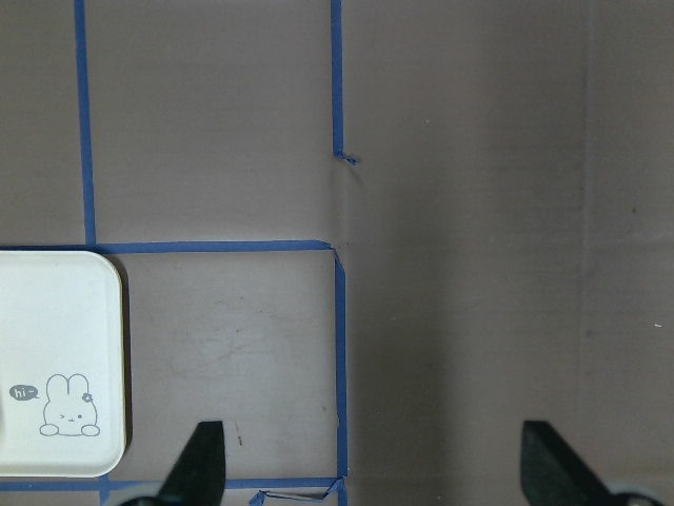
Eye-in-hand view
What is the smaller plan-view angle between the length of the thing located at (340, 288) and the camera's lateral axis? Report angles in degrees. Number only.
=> 89
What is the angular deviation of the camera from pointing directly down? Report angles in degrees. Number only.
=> 4
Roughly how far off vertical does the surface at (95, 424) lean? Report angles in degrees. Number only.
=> 89
